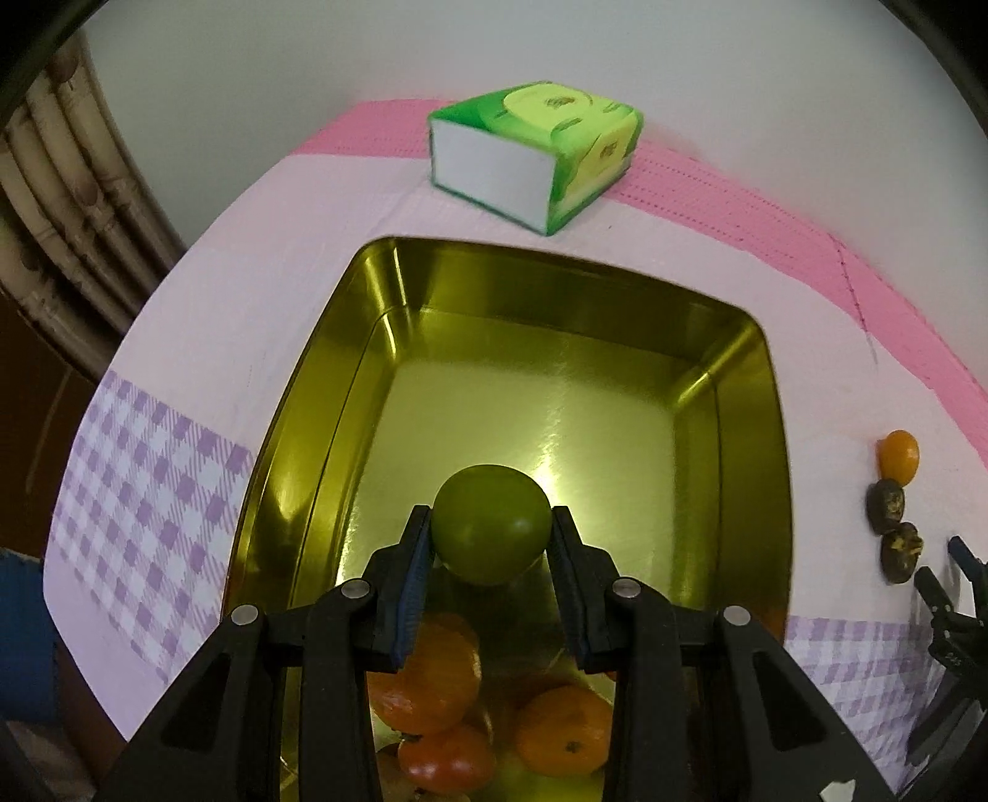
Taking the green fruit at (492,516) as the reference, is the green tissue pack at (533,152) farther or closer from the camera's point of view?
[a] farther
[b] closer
a
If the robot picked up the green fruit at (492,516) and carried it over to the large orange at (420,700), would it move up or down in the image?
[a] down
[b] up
a
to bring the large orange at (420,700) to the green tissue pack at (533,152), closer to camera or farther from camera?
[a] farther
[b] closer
a
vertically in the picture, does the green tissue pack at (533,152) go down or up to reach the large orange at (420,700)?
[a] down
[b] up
a
